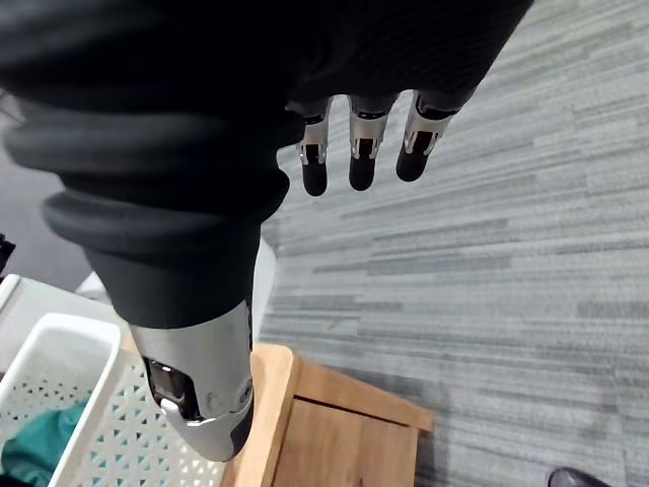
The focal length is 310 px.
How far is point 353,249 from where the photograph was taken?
3.298 ft

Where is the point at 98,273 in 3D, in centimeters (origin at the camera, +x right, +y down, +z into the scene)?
(-4.5, 0.4, 6.4)

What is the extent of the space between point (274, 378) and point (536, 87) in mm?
1089

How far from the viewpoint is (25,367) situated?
364 mm

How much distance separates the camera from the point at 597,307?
562 mm

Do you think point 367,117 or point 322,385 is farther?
point 322,385

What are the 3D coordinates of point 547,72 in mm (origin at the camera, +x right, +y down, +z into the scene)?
(682, -541, 896)

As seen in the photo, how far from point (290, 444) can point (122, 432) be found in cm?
16.0

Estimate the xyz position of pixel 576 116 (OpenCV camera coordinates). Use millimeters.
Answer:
(664, -356, 773)

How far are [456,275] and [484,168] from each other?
0.34 metres

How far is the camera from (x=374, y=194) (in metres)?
1.08

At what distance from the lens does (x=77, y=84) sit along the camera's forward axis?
40 mm

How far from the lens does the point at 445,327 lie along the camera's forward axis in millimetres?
700

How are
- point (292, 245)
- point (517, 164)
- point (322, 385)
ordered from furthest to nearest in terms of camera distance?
point (292, 245)
point (517, 164)
point (322, 385)

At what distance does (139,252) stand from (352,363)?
0.80 m

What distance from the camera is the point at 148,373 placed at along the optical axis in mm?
76

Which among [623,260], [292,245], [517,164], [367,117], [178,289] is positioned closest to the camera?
[178,289]

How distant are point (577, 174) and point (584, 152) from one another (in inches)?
2.50

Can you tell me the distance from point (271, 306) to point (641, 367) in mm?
924

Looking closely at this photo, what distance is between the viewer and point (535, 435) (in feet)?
1.72

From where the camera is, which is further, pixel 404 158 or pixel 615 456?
pixel 615 456

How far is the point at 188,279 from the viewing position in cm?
6.2

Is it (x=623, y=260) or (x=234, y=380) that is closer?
(x=234, y=380)
